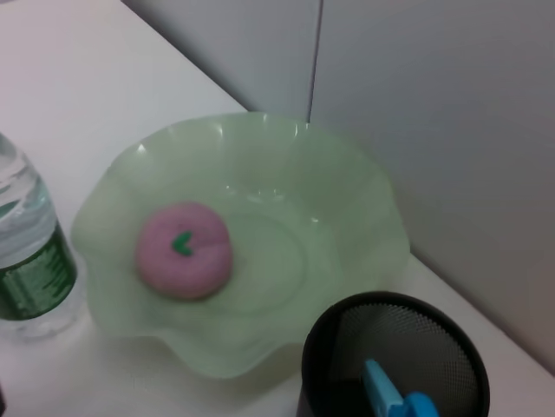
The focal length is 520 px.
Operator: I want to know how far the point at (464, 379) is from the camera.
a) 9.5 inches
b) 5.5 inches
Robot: a
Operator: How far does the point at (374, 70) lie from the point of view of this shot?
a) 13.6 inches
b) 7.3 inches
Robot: a
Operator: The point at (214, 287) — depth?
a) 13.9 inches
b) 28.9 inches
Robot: a
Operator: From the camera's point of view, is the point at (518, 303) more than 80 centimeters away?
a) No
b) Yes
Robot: a
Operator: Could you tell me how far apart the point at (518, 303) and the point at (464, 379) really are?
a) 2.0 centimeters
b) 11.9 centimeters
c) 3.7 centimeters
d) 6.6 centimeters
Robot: b
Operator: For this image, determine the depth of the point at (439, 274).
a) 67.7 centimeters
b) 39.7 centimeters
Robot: b
